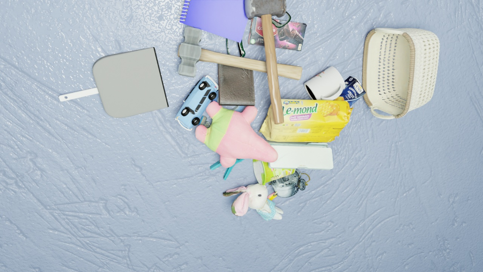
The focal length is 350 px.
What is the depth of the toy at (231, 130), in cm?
95.1
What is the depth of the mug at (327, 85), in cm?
97.6
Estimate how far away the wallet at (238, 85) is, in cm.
93.3
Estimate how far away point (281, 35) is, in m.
0.922
